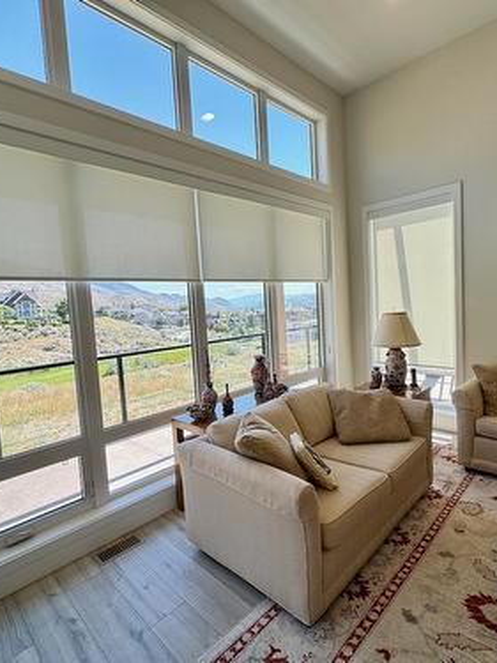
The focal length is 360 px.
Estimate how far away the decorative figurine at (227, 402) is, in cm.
268.2
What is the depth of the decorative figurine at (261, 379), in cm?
291.4
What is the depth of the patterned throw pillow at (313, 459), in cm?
191.1
